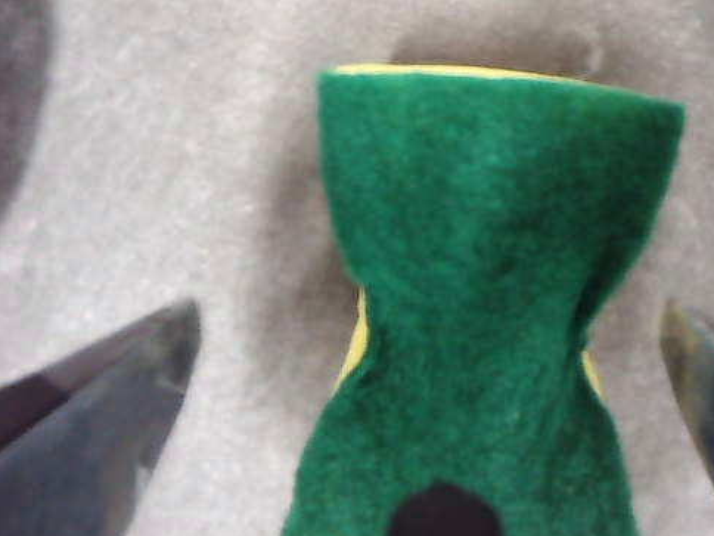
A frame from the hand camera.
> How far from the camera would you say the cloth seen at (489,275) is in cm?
About 12 cm
